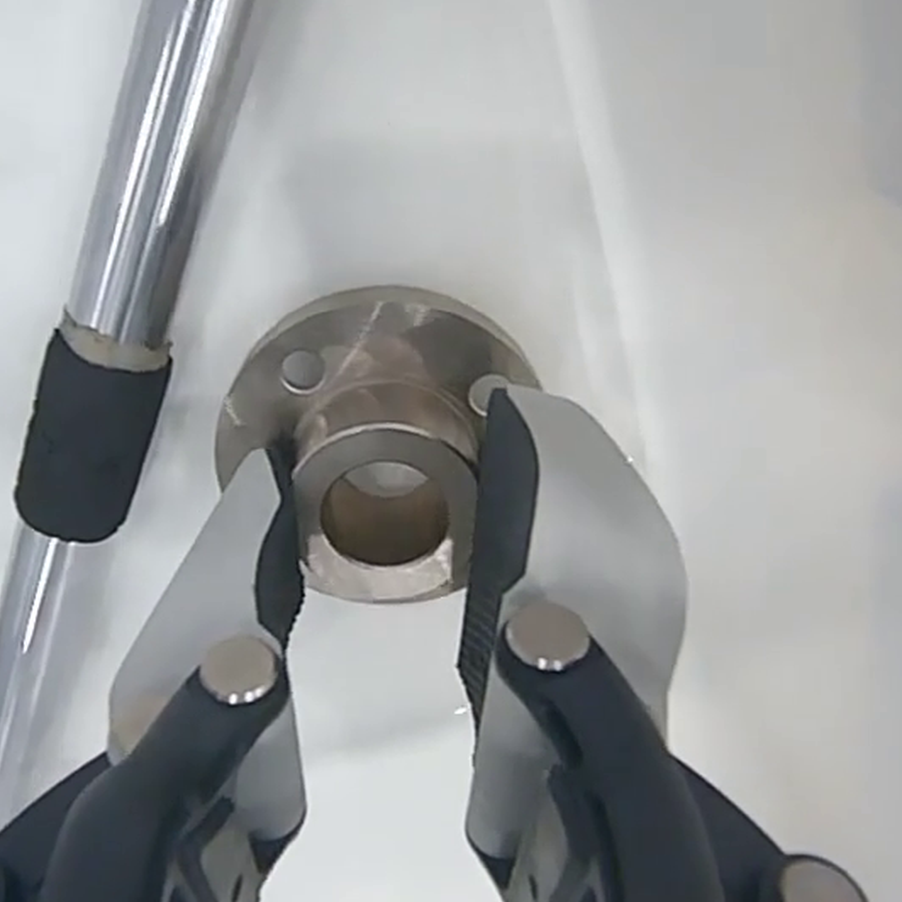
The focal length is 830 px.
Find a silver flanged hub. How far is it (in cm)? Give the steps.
Position in the image: (368, 380)
Edges: (310, 583), (418, 291)
Size in the image = √((418 − 310)² + (583 − 291)²) = 311 px
Real size ≈ 4.9 cm
Distance = focal length × real size ÷ size in the image = 830 × 4.9 ÷ 311 = 13.1 cm
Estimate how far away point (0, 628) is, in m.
0.16
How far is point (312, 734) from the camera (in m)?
0.18
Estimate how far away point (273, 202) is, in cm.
13.0
